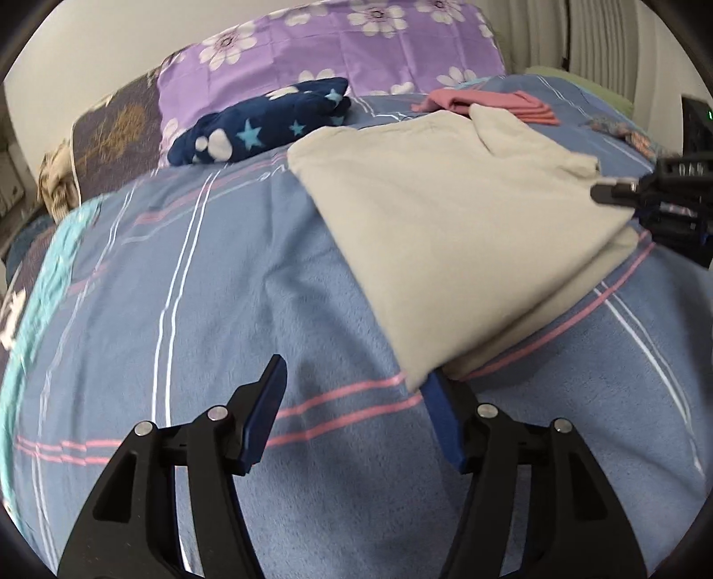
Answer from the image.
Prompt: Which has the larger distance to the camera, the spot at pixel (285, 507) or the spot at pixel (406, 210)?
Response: As for the spot at pixel (285, 507) and the spot at pixel (406, 210), the farther away is the spot at pixel (406, 210).

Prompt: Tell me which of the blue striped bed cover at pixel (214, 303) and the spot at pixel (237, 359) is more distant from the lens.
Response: In this photo, of the blue striped bed cover at pixel (214, 303) and the spot at pixel (237, 359), the more distant one is the blue striped bed cover at pixel (214, 303).

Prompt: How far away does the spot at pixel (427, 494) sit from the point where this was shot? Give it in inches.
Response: Looking through the camera, the spot at pixel (427, 494) is about 3.4 inches away.

